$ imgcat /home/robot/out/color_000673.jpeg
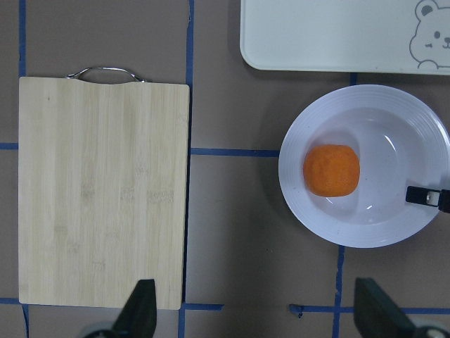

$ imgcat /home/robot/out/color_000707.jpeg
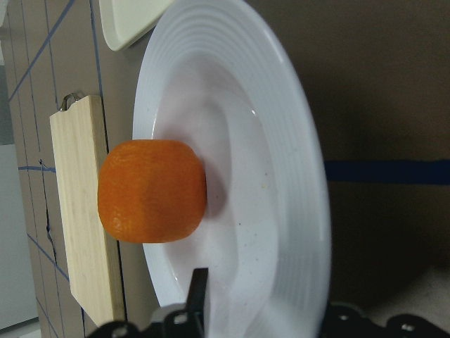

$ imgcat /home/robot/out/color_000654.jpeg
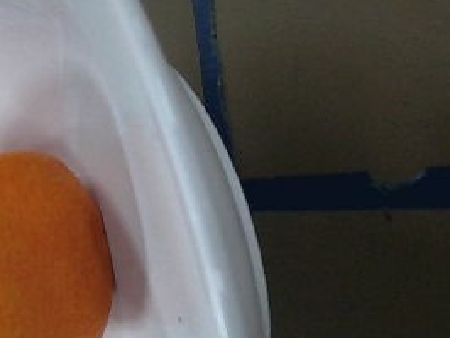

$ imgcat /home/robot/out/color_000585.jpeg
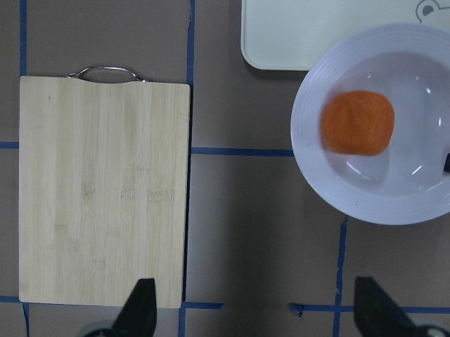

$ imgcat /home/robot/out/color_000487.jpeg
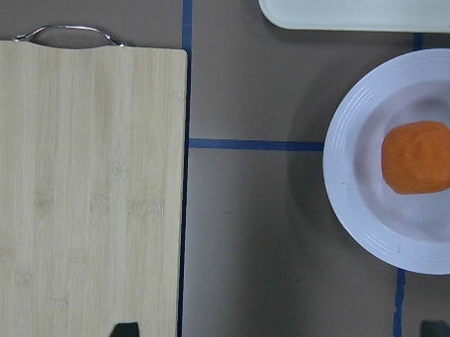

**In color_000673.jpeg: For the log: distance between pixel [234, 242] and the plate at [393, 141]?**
Roughly 28.0 centimetres

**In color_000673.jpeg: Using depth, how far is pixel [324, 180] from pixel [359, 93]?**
Roughly 13.0 centimetres

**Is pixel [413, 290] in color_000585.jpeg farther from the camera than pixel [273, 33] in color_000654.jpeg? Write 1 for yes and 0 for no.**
1

